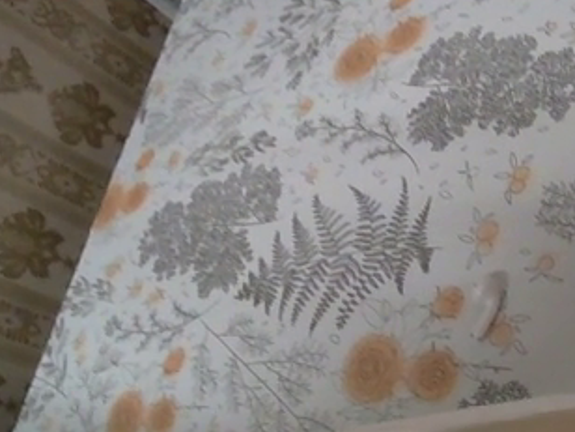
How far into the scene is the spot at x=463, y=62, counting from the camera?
0.458 meters
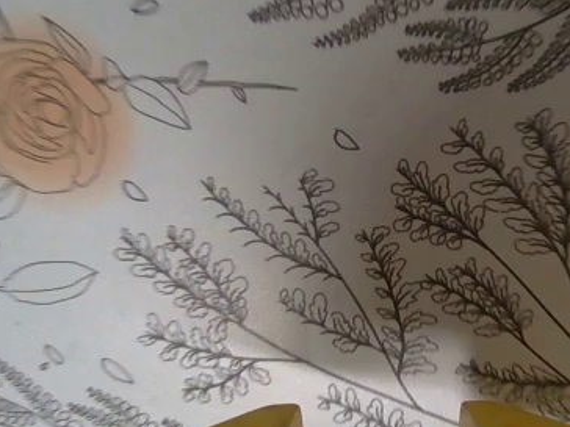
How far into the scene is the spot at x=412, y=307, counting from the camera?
0.096 meters
